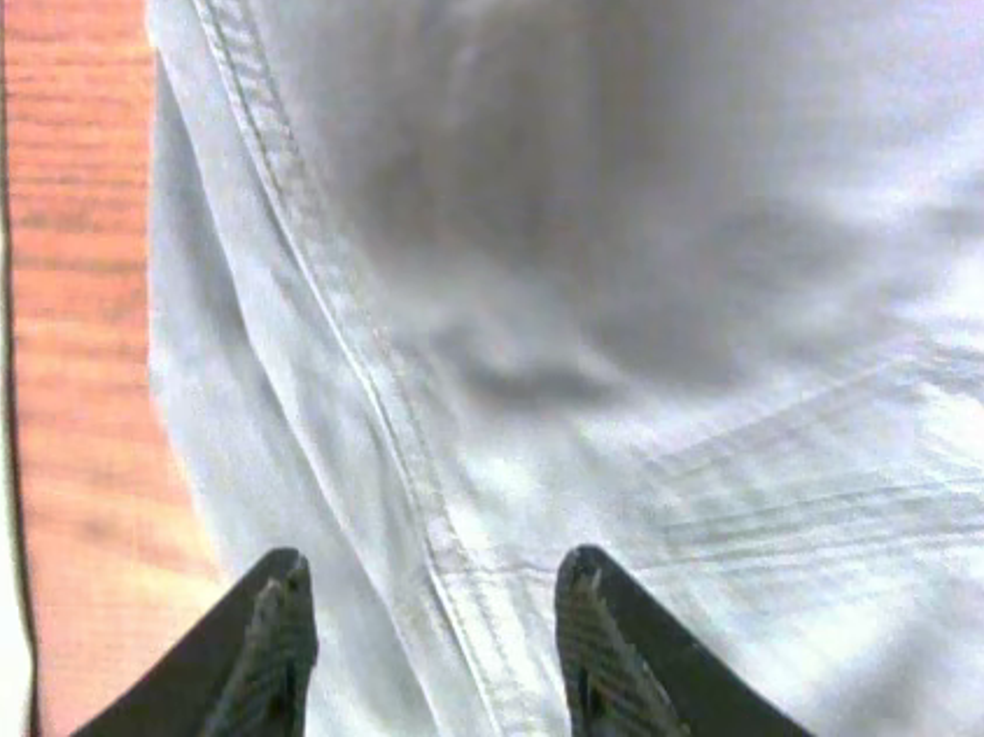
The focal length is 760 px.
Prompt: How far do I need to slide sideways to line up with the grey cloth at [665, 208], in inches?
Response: Estimate: 2.2 inches to the right.

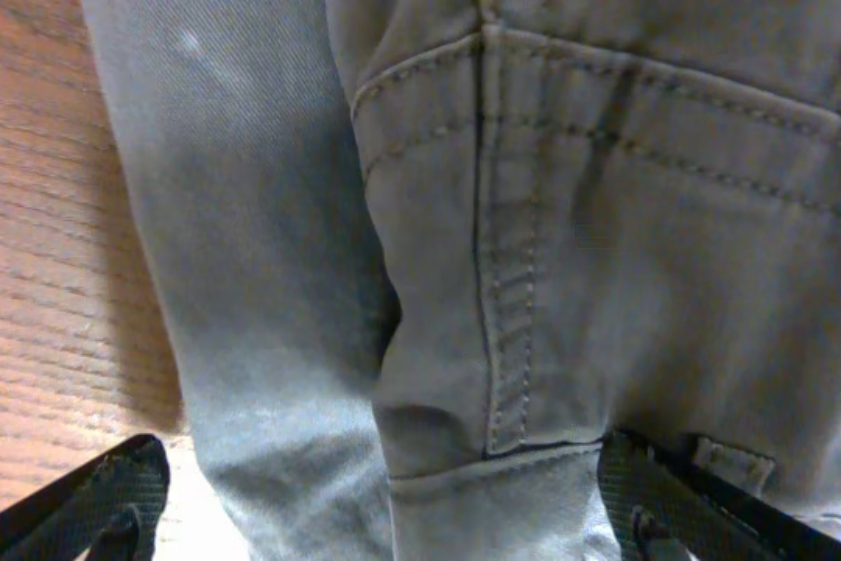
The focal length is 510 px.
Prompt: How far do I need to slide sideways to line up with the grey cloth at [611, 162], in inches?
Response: Estimate: 1.5 inches to the right.

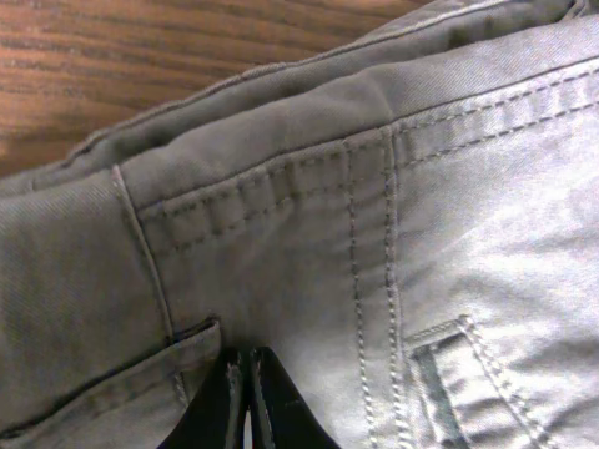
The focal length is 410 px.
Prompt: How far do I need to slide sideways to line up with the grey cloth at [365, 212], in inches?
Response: Estimate: 1.2 inches to the right.

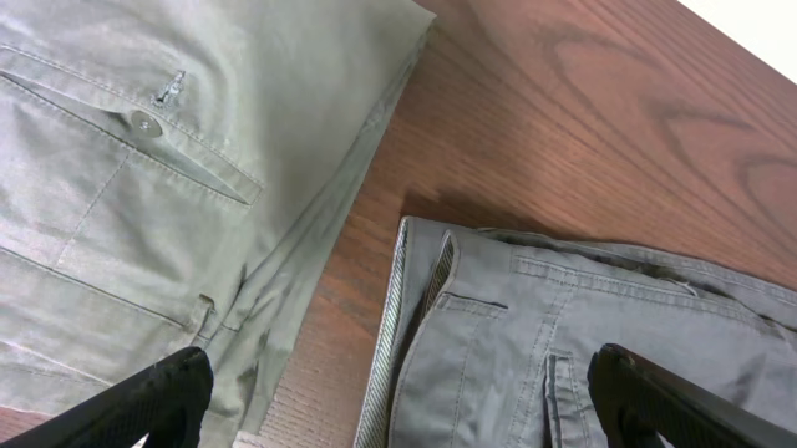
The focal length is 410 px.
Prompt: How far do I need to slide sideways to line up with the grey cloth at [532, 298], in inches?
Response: Estimate: 3.3 inches to the right.

